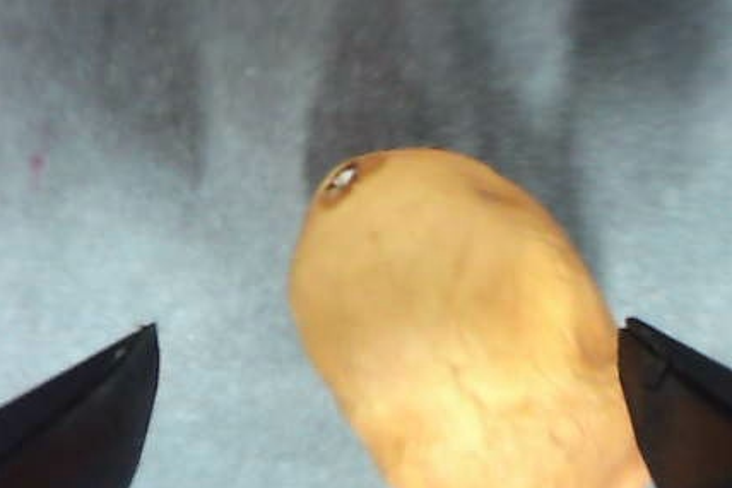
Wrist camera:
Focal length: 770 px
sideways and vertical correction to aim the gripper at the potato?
Right by 0.011 m, up by 0.005 m.
